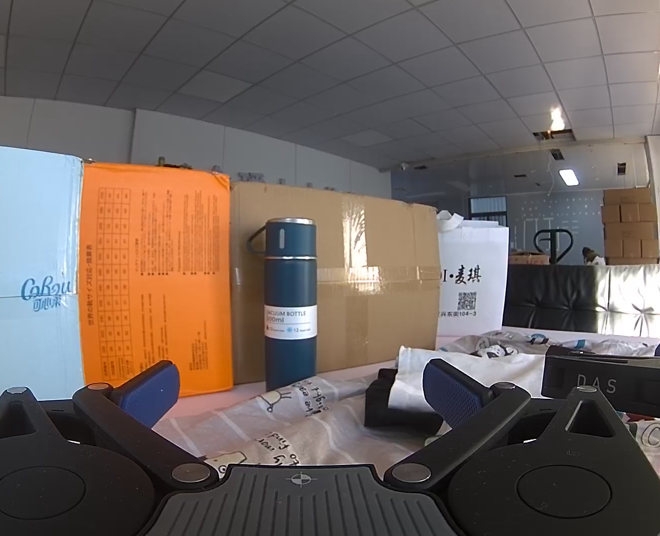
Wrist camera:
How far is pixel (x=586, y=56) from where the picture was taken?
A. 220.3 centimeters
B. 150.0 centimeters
A. 220.3 centimeters
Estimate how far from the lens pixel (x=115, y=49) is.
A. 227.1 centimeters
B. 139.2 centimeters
A. 227.1 centimeters
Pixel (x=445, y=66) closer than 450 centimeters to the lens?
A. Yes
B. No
A. Yes
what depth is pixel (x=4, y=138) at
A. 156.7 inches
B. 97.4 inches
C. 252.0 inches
B. 97.4 inches
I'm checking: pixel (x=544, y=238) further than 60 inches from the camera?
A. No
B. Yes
B. Yes
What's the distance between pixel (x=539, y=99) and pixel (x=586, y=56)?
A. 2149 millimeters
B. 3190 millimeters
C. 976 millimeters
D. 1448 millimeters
C. 976 millimeters
